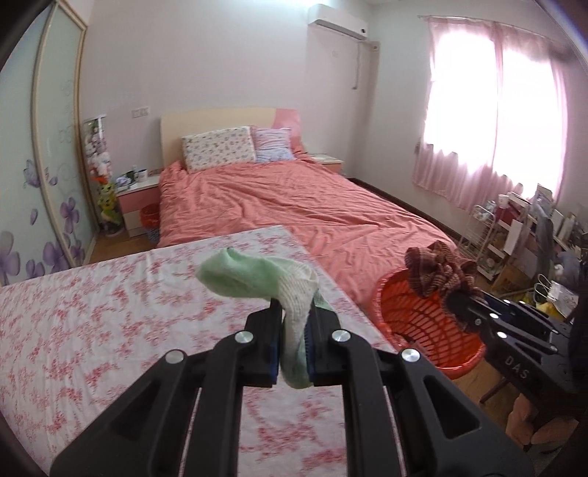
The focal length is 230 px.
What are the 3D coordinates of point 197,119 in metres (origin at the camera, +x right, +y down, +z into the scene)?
(-0.923, -1.166, 1.820)

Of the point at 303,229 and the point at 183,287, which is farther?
the point at 303,229

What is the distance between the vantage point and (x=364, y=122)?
9.476ft

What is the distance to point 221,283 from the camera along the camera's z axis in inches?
4.69

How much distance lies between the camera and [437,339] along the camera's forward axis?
0.468 meters

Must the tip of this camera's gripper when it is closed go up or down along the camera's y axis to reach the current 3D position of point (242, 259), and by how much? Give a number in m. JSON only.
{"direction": "up", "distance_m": 0.024}

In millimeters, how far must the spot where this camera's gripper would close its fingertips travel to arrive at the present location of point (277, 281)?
29

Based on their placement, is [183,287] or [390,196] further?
[390,196]

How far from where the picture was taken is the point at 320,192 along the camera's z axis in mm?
1558

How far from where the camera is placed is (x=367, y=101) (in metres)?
2.720

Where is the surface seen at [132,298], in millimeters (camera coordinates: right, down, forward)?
(-293, 108, 329)

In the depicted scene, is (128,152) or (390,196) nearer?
(128,152)

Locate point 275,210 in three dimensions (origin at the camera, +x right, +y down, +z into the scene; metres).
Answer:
(-0.101, -0.167, 1.286)

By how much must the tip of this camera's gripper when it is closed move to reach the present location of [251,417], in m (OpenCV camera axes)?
(-0.048, 0.175, 0.071)

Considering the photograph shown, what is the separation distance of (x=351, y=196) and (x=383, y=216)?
33.4 cm

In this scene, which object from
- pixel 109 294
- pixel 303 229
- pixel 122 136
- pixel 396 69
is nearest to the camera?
pixel 109 294

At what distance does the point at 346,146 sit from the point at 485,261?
237.7 cm

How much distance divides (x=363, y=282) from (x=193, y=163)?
1.731m

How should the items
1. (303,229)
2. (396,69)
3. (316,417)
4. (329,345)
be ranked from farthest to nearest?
(396,69), (303,229), (316,417), (329,345)

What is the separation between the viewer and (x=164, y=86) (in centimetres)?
152.5

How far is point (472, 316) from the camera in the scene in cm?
12.6

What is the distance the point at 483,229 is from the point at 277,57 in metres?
2.886

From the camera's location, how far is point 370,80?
8.291 ft

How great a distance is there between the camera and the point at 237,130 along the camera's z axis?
1.968 metres

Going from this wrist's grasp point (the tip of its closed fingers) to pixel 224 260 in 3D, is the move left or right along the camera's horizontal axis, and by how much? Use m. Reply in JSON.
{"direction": "left", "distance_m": 0.037}

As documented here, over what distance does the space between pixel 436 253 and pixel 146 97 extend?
242.6 centimetres

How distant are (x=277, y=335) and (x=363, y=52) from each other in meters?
3.607
